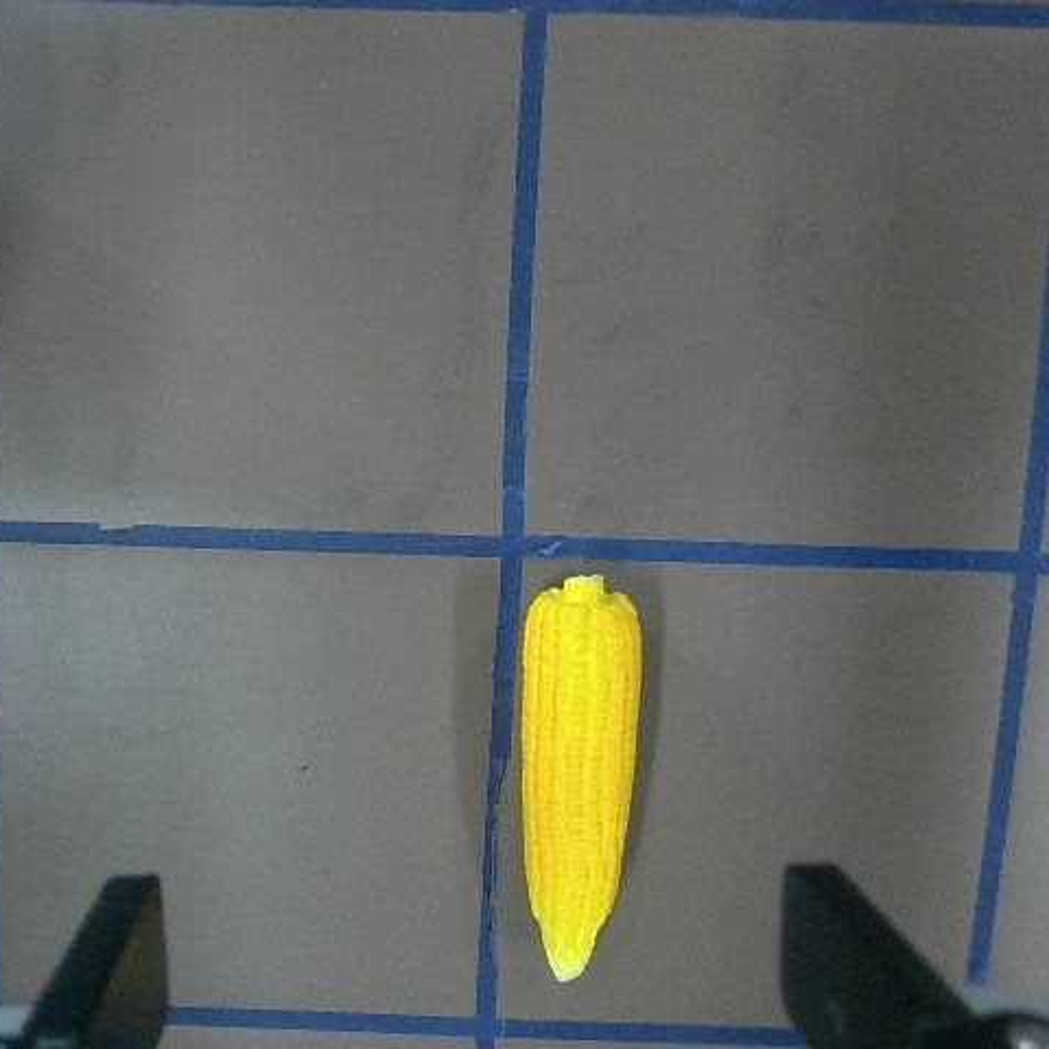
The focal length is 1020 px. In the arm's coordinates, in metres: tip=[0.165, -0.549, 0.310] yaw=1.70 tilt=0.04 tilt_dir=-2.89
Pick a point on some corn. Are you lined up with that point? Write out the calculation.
Corn: at (584, 628)
Where the gripper would land: (427, 612)
Error right in the image ≈ 0.064 m
Error up in the image ≈ -0.002 m
Image right, in the arm's axes = (cos(yaw), sin(yaw)) = (cos(1.70), sin(1.70)) = (-0.129, 0.992)
Image up, in the arm's axes = (-sin(yaw), cos(yaw)) = (-0.992, -0.129)
Move = error right * image right + error up * image up = 0.064 * (-0.129, 0.992) + (-0.002) * (-0.992, -0.129) = (-0.006, 0.064) m
Goal = tip + move = (0.165, -0.549) + (-0.006, 0.064) = (0.159, -0.485) m
Length of the move = sqrt((-0.006)^2 + 0.064^2) = 0.064 m
Lined up (within 0.02 m)? 0.064 >= 0.02, so no
